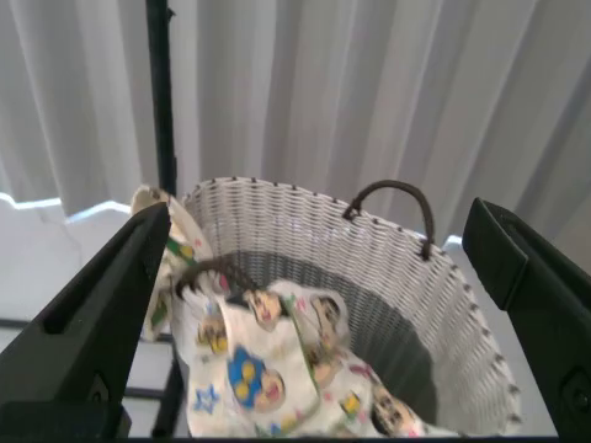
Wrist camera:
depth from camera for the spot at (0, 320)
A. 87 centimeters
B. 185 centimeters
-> A
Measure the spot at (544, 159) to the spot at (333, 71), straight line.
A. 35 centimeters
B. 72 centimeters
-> B
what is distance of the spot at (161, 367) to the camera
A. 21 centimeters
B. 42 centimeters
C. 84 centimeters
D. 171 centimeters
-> C
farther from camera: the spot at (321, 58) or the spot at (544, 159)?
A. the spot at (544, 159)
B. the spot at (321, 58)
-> A
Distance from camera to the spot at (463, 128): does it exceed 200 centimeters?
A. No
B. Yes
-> A
